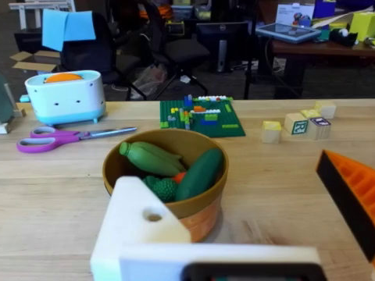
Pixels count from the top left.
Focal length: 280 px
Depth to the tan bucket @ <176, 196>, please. 0.328 m
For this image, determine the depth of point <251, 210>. 0.387 m
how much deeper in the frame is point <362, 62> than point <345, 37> 1.786 m
